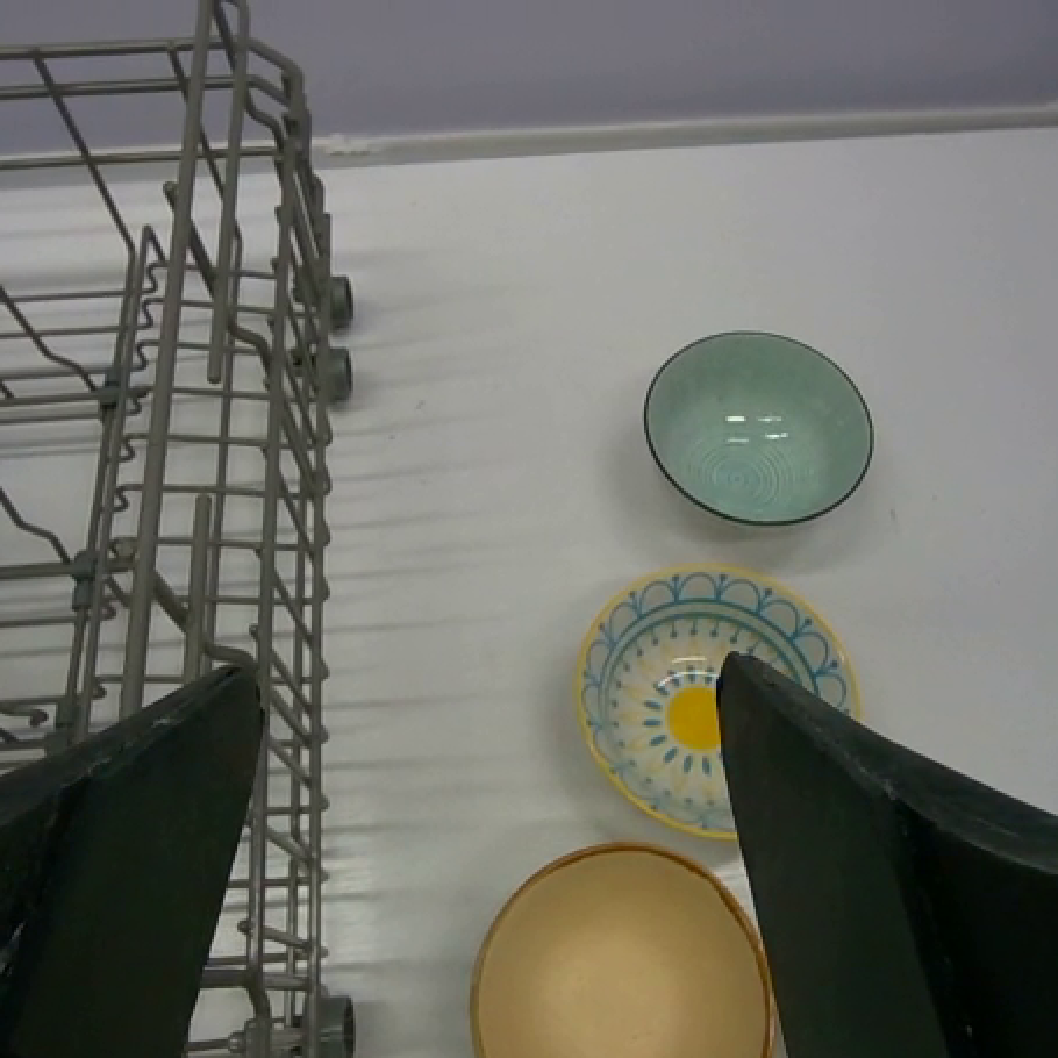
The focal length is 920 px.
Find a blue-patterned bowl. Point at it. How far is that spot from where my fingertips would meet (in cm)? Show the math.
Where the fingertips would meet: at (488, 684), depth ≈ 14.9 cm
Blue-patterned bowl: at (659, 645), depth ≈ 43.8 cm
Ahead = object depth - fingertip depth = 43.8 - 14.9 = 28.9 cm
Right of the fingertips ≈ 7.1 cm
Down from the fingertips ≈ 1.9 cm
Straight-line distance = √(ahead² + right² + down²) = √(28.9² + 7.1² + 1.9²) = 29.8 cm
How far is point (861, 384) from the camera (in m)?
0.52
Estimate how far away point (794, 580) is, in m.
0.47
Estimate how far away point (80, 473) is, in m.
0.49
